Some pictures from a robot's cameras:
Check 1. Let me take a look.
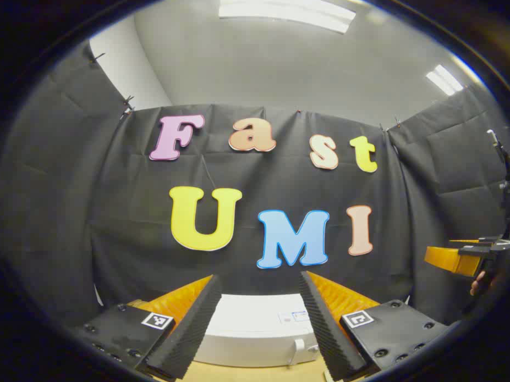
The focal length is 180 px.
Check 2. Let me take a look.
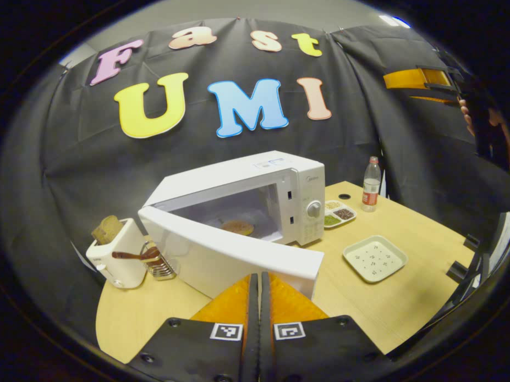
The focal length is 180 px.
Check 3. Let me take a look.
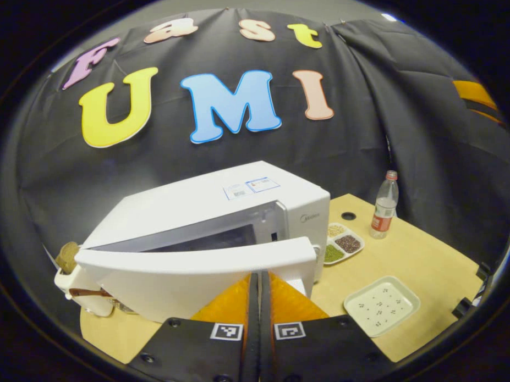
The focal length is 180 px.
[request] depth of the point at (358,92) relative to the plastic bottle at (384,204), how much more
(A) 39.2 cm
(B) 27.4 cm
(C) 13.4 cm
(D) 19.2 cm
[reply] B
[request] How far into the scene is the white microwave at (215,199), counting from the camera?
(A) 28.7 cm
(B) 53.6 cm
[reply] A
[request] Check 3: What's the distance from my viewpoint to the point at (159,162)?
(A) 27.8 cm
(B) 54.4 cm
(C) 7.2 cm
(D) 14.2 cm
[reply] B
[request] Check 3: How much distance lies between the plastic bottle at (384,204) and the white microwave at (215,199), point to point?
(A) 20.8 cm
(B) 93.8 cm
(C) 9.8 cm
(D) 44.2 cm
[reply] D
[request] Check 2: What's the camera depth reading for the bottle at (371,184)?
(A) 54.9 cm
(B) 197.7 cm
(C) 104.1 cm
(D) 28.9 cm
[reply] A
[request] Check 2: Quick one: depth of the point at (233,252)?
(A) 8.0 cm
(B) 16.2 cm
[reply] B
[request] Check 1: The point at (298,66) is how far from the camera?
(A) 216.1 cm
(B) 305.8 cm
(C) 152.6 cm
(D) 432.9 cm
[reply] C
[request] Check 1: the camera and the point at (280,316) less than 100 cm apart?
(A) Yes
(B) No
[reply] A
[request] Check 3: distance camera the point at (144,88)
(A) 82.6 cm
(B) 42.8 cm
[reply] B
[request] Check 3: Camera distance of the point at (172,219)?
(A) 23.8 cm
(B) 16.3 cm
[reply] A
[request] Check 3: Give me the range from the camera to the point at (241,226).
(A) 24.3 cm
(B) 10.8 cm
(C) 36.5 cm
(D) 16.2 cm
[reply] A
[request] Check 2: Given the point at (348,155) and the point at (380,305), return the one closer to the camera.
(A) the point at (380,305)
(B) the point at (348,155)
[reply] A
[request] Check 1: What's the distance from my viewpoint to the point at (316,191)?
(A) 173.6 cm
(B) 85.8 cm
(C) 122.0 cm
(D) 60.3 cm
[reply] B
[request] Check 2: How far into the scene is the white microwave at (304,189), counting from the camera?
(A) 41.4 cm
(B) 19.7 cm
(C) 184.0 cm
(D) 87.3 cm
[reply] A
